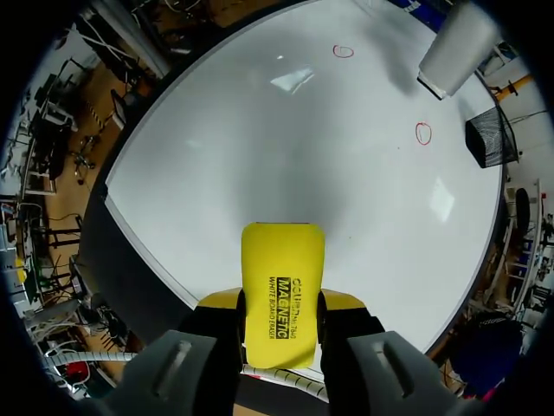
The depth at the surface at <286, 113> is 17.6 cm.
From the look of it, the yellow eraser at pixel <283, 290> is 9.2 cm from the camera.
The surface at <238, 76> has a depth from the camera of 17.7 cm.
